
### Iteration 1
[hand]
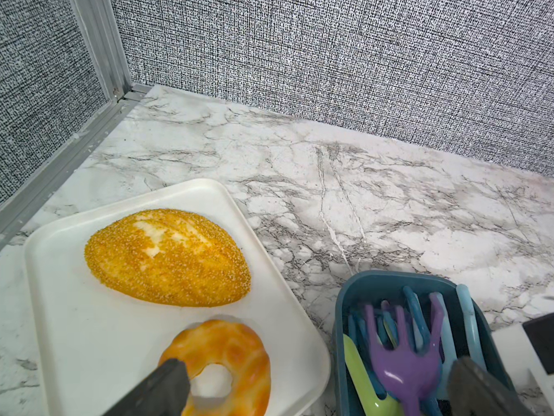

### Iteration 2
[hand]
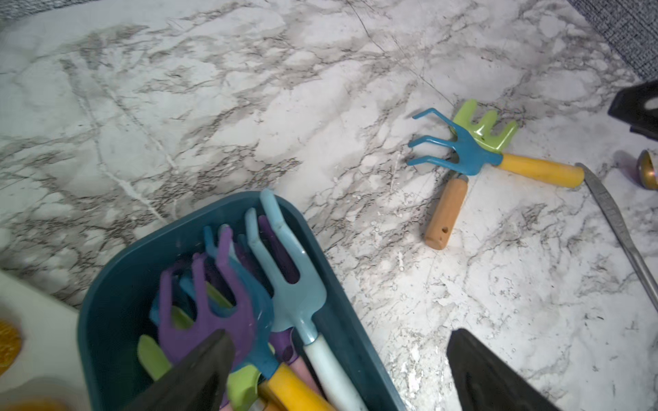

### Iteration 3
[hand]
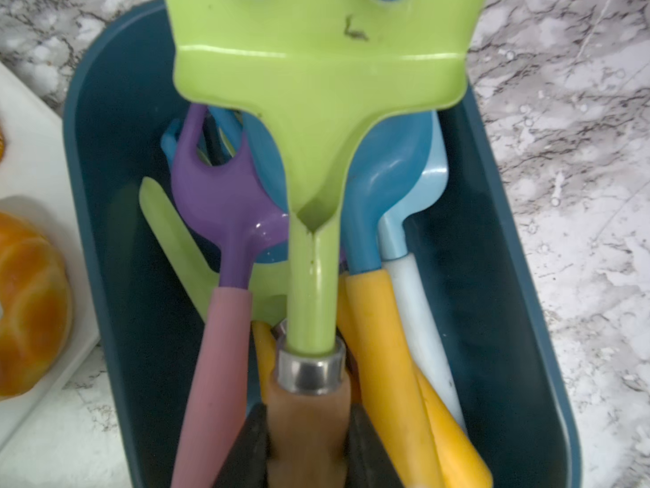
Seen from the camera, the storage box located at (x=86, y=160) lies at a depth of 0.118 metres.
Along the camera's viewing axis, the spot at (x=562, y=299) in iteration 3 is 0.179 metres out.
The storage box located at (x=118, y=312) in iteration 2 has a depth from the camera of 0.167 metres.
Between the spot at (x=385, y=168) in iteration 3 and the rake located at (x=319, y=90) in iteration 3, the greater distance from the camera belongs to the spot at (x=385, y=168) in iteration 3.
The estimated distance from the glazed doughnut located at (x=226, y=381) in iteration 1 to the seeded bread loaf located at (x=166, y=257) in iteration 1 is 0.124 metres.
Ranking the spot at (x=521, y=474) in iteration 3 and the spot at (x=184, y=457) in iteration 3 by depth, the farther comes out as the spot at (x=521, y=474) in iteration 3.
